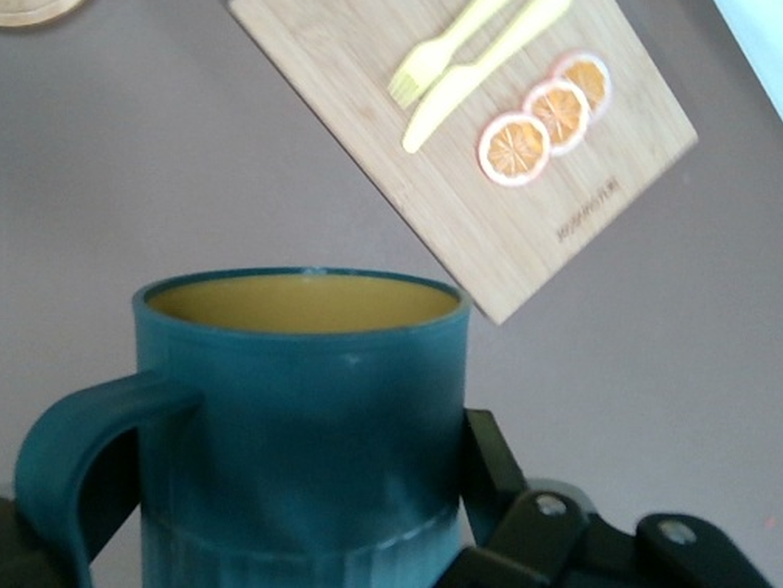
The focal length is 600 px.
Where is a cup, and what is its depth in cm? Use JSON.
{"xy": [292, 402], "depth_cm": 10.8}
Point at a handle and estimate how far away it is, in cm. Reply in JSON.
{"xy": [78, 456], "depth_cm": 9.9}
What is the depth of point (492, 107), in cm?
46.2
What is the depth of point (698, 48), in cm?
51.0
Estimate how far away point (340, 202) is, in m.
0.47
